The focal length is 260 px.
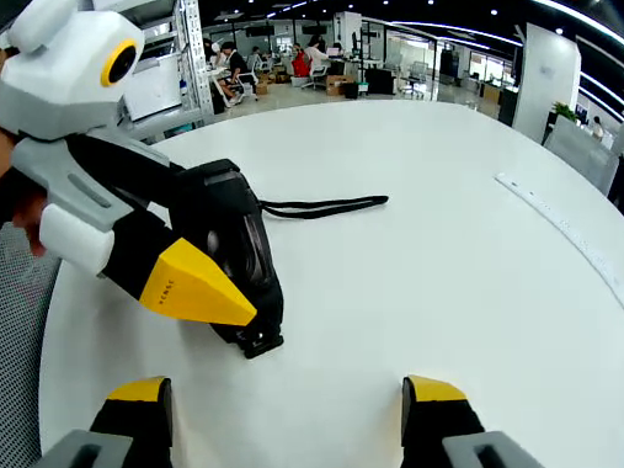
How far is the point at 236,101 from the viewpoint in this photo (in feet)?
11.630

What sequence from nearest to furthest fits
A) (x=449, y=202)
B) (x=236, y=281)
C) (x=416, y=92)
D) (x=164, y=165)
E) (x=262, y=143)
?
(x=236, y=281) < (x=164, y=165) < (x=449, y=202) < (x=262, y=143) < (x=416, y=92)

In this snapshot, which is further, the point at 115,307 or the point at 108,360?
the point at 115,307

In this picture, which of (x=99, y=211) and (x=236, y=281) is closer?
(x=99, y=211)

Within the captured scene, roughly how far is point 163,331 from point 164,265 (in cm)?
8.5

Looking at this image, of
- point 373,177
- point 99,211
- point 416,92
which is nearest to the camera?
point 99,211

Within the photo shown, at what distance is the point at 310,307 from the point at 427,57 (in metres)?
6.189

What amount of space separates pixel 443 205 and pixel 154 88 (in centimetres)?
119.1

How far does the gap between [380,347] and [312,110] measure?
1.734ft

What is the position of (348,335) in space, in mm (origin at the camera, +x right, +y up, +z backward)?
(22, -58, -141)

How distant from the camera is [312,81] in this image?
403.9 cm

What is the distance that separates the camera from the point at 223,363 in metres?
0.126

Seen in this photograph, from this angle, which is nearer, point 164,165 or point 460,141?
point 164,165

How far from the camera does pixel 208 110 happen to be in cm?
85.2

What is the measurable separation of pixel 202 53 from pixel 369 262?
3.213 feet

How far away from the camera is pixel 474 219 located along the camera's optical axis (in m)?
0.230

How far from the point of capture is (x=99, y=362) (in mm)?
114

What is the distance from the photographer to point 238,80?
3.437m

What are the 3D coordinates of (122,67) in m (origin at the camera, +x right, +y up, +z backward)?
(-0.093, 0.090, -0.086)

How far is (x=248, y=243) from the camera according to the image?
0.112 metres

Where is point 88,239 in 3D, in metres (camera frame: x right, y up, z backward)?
(-0.081, 0.000, -0.069)

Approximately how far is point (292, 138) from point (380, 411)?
37.2 cm

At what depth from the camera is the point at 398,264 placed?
7.27 inches
